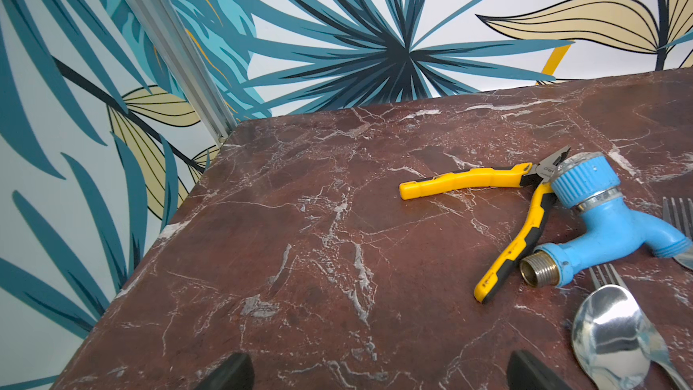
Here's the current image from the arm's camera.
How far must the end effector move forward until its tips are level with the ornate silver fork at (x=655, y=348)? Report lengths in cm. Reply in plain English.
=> In the pointing direction, the distance still to close between the jaws and the ornate silver fork at (x=655, y=348) is 4.1 centimetres.
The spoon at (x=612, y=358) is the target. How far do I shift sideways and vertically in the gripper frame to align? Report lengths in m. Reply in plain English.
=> The alignment correction needed for the spoon at (x=612, y=358) in gripper coordinates is 0.131 metres right and 0.049 metres down.
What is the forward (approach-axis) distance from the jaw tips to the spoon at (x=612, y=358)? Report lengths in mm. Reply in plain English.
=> For the fingertips to be even with the spoon at (x=612, y=358), the arm must advance 36 millimetres.
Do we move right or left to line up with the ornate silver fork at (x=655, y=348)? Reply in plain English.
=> Aligning the TCP with the ornate silver fork at (x=655, y=348) requires a shift to the right.
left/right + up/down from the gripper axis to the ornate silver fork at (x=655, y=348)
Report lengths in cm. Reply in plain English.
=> The alignment correction needed for the ornate silver fork at (x=655, y=348) in the end effector's frame is 15.8 centimetres right and 4.7 centimetres down.
